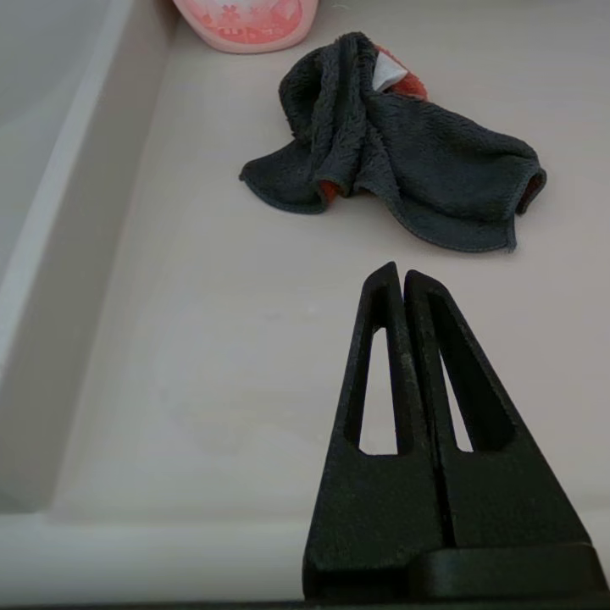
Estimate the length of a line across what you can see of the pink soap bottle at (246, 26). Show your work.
Physical size ≈ 8.3 cm
Edge pixels: (191, 26), (310, 26)
Size in pixels = 310 - 191 = 119 px
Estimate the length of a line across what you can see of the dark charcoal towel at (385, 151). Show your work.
Physical size ≈ 16.2 cm
Edge pixels: (281, 103), (517, 213)
Size in pixels = √((517 - 281)² + (213 - 103)²) = 260 px
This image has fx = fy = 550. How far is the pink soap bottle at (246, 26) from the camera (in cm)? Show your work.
Depth = focal length × physical size / size in pixels = 550 × 8.3 / 119 = 38.4 cm
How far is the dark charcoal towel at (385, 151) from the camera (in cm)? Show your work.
Depth = focal length × physical size / size in pixels = 550 × 16.2 / 260 = 34.3 cm
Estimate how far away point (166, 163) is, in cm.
35.8
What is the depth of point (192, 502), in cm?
25.1
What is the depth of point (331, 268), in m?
0.315
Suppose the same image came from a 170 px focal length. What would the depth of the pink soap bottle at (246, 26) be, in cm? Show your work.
Depth = focal length × physical size / size in pixels = 170 × 8.3 / 119 = 11.9 cm
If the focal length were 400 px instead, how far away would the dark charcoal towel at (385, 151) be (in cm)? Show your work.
Depth = focal length × physical size / size in pixels = 400 × 16.2 / 260 = 24.9 cm
